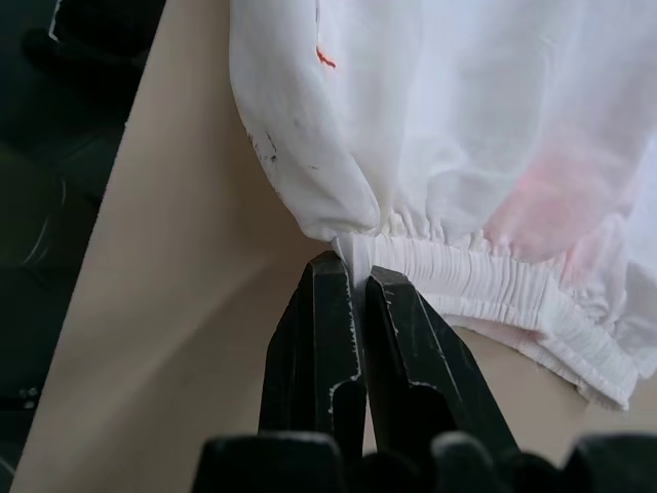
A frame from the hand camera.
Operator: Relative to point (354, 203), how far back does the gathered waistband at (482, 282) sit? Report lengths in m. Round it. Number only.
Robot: 0.03
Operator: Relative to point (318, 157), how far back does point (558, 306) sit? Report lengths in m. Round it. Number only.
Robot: 0.04
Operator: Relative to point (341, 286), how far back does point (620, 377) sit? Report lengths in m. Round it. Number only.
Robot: 0.07
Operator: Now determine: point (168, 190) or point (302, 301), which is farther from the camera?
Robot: point (168, 190)
